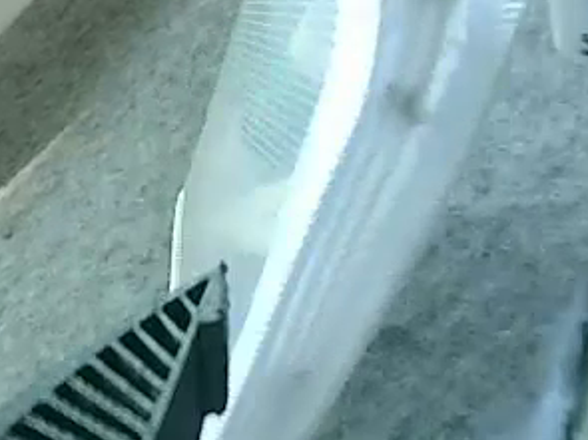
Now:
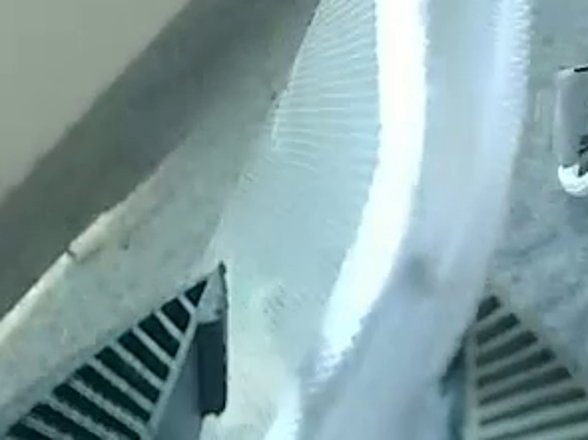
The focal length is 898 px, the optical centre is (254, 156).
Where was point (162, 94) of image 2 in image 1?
[36, 75]
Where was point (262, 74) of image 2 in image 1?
[141, 60]
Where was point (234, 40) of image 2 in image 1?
[110, 21]
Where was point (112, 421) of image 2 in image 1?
on the gripper
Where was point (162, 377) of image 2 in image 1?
on the gripper
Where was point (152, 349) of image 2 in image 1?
on the gripper
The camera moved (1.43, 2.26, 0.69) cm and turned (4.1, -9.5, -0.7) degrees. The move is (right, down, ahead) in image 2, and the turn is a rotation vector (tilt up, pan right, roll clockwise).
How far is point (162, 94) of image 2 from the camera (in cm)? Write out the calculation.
Same point in image 1: (36, 75)
Lens distortion: small
With the camera's turn undone = (36, 75) rotated by (-4.1, 9.5, 0.7) degrees = (190, 139)
Shift in y = 139 - 94 = 45 px
Pixels from centre = 139 - 156 = -17 px
Depth = (focal length * move down - pixels from centre * move ahead) / shift = (898 * 2.26 - (-17) * 0.69) / 45 = (2029.48 - (-11.73)) / 45 = 2041.21 / 45 = 45.4 cm
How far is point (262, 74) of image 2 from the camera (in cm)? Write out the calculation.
Same point in image 1: (141, 60)
Lens distortion: small
With the camera's turn undone = (141, 60) rotated by (-4.1, 9.5, 0.7) degrees = (292, 125)
Shift in y = 125 - 74 = 51 px
Pixels from centre = 125 - 156 = -31 px
Depth = (focal length * move down - pixels from centre * move ahead) / shift = (898 * 2.26 - (-31) * 0.69) / 51 = (2029.48 - (-21.39)) / 51 = 2050.87 / 51 = 40.2 cm
